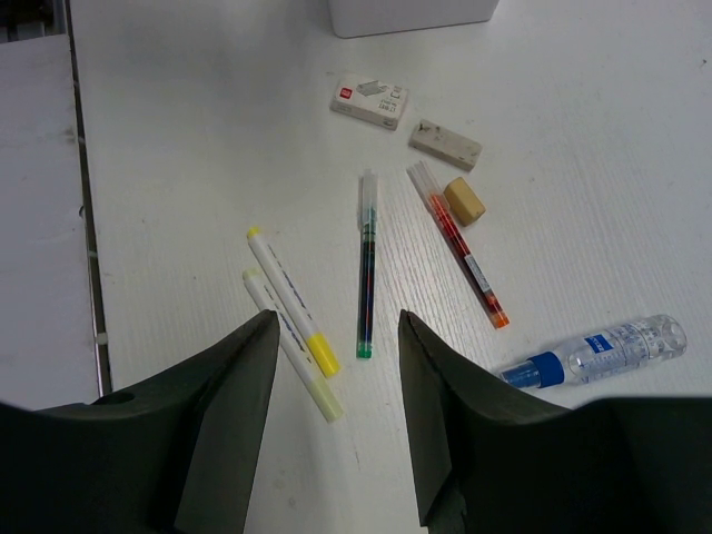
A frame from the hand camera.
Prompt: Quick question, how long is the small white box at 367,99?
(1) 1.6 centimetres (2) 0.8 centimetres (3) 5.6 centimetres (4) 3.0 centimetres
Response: (3) 5.6 centimetres

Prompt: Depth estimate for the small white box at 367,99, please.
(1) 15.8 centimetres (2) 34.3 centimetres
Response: (2) 34.3 centimetres

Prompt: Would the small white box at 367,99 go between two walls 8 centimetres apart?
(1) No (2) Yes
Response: (2) Yes

